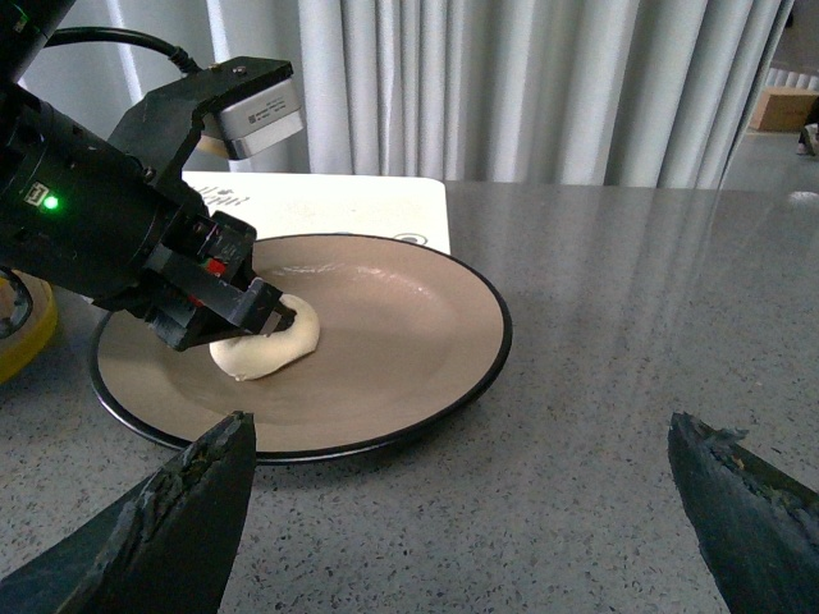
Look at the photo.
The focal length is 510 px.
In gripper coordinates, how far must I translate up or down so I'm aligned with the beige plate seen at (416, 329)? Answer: 10.0 cm down
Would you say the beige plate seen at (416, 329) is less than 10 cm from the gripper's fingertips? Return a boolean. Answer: false
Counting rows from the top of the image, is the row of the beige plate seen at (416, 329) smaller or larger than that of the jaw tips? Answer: smaller
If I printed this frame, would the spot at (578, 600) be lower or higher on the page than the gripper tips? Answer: lower
